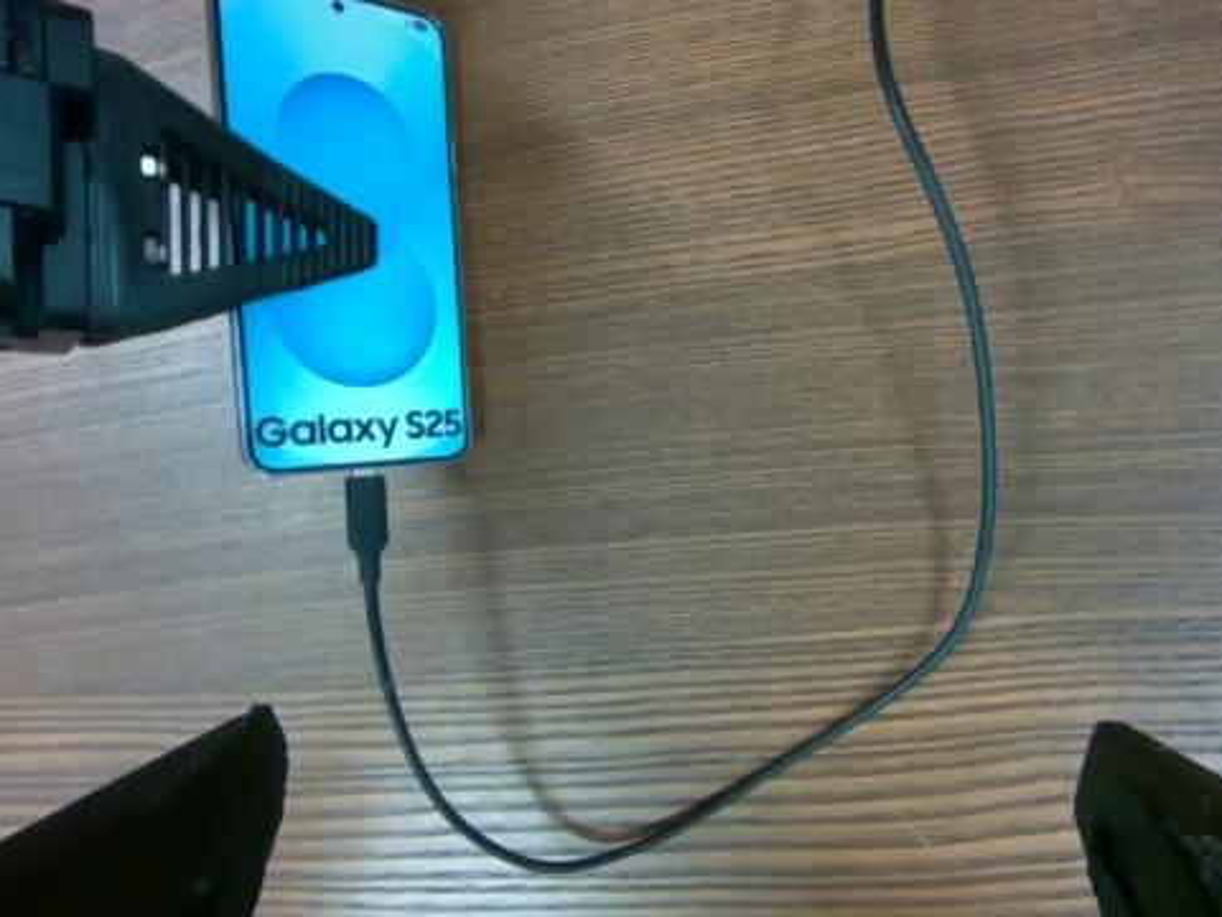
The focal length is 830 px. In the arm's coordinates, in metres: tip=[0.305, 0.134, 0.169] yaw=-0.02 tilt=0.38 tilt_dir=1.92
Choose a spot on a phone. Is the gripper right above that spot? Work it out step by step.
Phone: at (329, 64)
Spot straight below the gripper: (762, 521)
Gap right in the picture ≈ -0.132 m
Gap up in the picture ≈ 0.141 m
Picture right, in the arm's axes = (cos(yaw), sin(yaw)) = (cos(-0.02), sin(-0.02)) = (1.000, -0.020)
Picture up, in the arm's axes = (-sin(yaw), cos(yaw)) = (0.020, 1.000)
Move = gap right · picture right + gap up · picture up = -0.132 · (1.000, -0.020) + 0.141 · (0.020, 1.000) = (-0.129, 0.144) m
Target = tip + move = (0.305, 0.134) + (-0.129, 0.144) = (0.176, 0.278) m
Distance to move = √((-0.129)² + 0.144²) = 0.193 m
Lined up (within 0.02 m)? 0.193 ≥ 0.02, so no
